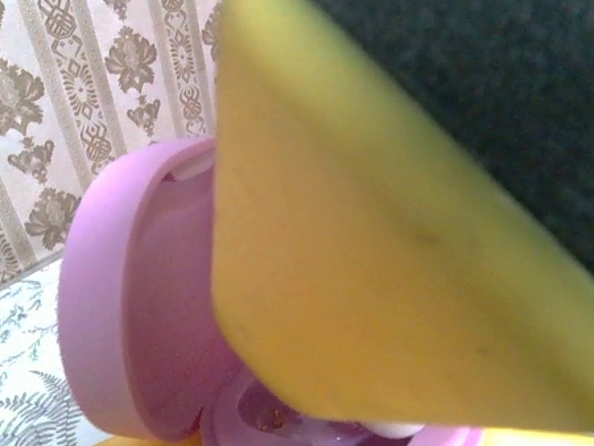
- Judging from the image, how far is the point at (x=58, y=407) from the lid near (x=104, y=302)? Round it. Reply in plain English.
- I get 39 cm.
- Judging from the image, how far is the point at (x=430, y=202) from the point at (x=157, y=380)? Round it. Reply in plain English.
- I get 5 cm.
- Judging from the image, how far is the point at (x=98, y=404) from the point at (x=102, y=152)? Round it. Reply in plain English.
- I get 59 cm.
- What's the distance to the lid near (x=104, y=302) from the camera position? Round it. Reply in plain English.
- 6 cm from the camera.
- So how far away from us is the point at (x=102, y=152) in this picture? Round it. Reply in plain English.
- The camera is 61 cm from the point at (x=102, y=152).
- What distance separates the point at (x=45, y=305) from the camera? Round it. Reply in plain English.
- That's 50 cm.
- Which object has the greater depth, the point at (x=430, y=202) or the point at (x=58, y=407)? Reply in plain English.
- The point at (x=58, y=407) lies farther out.
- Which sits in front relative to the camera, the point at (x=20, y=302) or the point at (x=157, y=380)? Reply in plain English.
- The point at (x=157, y=380), by the look of it.
